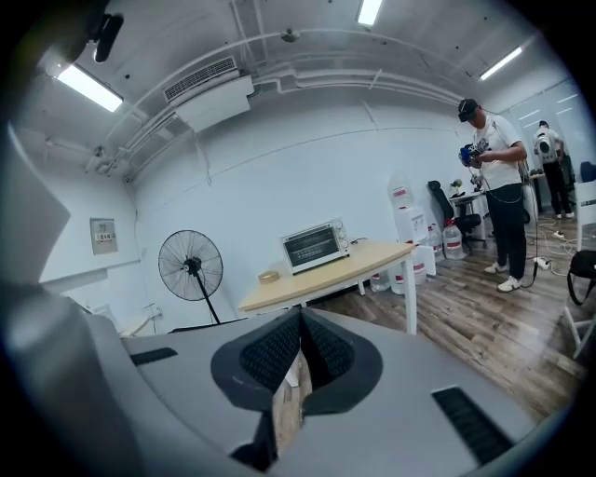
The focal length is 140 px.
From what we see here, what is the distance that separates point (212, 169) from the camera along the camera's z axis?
67.54 inches

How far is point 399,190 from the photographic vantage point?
5.177 feet

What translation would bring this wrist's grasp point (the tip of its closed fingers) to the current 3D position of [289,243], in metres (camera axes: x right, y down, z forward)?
(-0.059, -0.023, 0.762)

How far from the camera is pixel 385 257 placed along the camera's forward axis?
0.661 meters

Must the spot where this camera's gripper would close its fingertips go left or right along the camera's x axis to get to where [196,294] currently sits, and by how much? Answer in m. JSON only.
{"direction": "left", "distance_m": 1.162}

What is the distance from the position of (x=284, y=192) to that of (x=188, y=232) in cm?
124.0

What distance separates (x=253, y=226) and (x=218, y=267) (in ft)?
2.174

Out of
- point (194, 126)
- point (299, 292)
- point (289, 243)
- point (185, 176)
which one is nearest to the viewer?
point (299, 292)

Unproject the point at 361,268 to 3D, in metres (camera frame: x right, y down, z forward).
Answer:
(0.301, 0.145, 0.642)

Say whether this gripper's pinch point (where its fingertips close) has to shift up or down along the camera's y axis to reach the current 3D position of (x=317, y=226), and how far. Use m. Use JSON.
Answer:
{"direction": "up", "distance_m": 0.127}

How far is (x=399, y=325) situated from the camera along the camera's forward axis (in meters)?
0.965

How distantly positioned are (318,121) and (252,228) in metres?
1.835

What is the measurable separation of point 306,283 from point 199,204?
1.929 m

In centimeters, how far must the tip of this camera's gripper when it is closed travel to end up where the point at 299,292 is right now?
57.2

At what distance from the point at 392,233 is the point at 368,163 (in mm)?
1055

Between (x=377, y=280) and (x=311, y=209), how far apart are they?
4.101ft

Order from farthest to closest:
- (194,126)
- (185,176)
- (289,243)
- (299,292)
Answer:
(185,176), (194,126), (289,243), (299,292)

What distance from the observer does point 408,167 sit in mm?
1753

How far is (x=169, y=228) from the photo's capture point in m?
1.737

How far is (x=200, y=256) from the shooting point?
1.421 meters

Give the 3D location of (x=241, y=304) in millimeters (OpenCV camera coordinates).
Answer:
(-306, 345, 673)

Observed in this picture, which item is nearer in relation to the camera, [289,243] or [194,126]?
[289,243]

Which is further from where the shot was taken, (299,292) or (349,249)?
(349,249)

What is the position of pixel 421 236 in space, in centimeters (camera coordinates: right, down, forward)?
(160.1, -3.5, 151.5)

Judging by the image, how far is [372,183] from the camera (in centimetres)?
175.7

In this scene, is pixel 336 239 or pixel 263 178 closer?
pixel 336 239

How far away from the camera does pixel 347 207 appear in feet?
5.781
